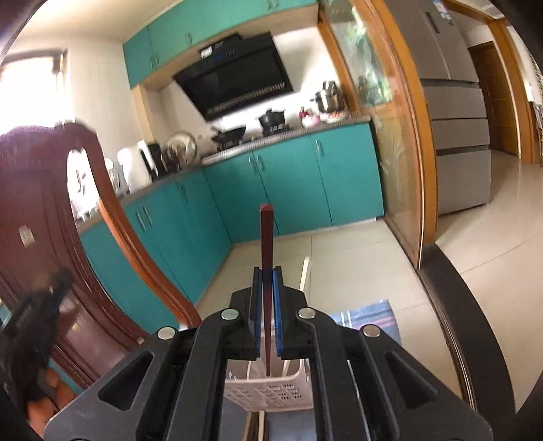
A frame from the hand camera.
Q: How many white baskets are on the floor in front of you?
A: There is one white basket.
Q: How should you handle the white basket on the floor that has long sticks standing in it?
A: Grip it by its rim and lift it slowly upright so the long sticks don't tip it over.
Q: Tell me how far it is between point (x=370, y=112) and point (x=380, y=278). In centimetres, please.
A: 106.9
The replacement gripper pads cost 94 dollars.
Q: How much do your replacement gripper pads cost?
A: They cost 94 dollars.
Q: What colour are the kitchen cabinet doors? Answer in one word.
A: Teal
Q: How far do you reckon the blue striped cloth @ (x=370, y=315) is from point (x=337, y=124), in centimetres?
A: 125.4
Q: Is it the case that the blue striped cloth @ (x=370, y=315) is closer to the camera than point (x=337, y=124)?
A: yep
